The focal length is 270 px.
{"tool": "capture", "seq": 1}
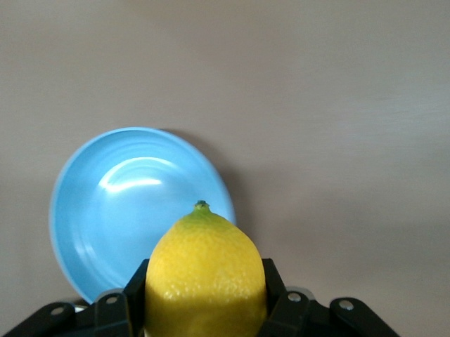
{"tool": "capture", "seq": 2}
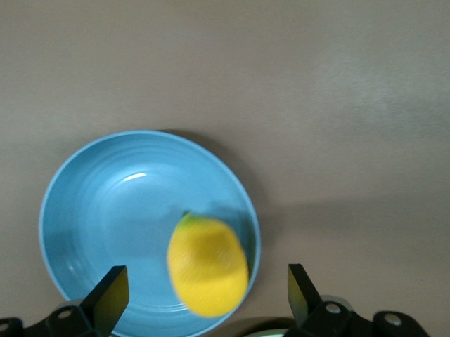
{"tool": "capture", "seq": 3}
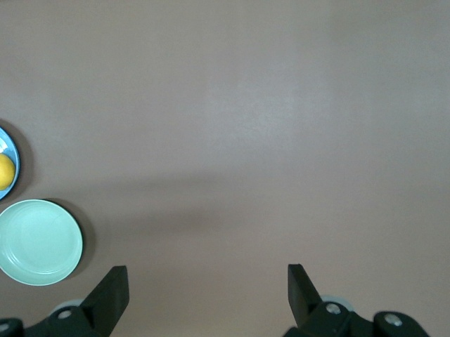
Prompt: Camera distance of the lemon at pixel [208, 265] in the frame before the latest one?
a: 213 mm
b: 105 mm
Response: a

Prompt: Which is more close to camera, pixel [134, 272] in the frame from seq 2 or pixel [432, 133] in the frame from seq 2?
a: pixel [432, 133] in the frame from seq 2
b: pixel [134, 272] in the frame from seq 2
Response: a

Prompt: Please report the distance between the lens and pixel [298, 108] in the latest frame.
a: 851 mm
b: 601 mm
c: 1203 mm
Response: b

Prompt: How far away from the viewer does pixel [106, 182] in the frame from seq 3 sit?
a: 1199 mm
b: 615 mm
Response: b

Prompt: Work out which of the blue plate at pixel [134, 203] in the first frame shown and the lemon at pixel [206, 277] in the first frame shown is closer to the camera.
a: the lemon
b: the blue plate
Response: a

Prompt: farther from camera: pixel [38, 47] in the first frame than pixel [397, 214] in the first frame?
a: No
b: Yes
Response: b

